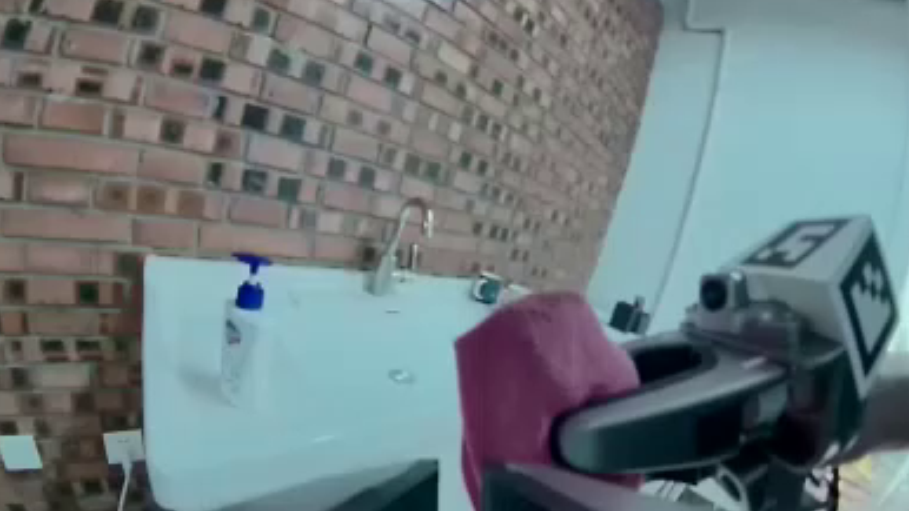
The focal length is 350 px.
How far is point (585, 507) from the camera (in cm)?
8.1
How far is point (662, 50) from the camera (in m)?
1.604
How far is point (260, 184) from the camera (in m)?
0.643
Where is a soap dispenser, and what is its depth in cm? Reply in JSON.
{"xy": [246, 342], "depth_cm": 34.1}
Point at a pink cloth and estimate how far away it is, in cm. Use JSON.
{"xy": [542, 356], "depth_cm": 13.9}
